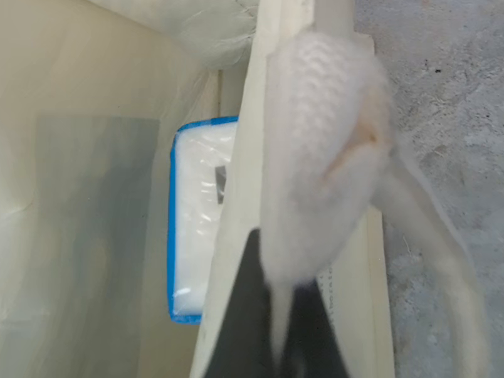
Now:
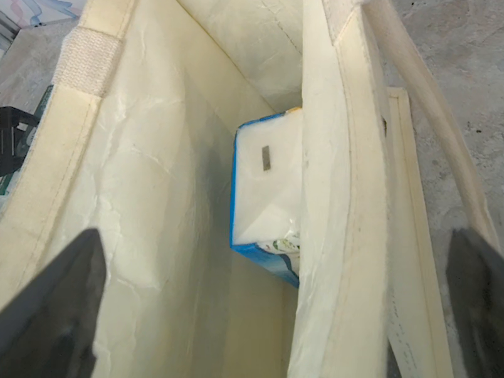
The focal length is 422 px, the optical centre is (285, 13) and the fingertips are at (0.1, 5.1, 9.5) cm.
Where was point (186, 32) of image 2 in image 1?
[40, 42]
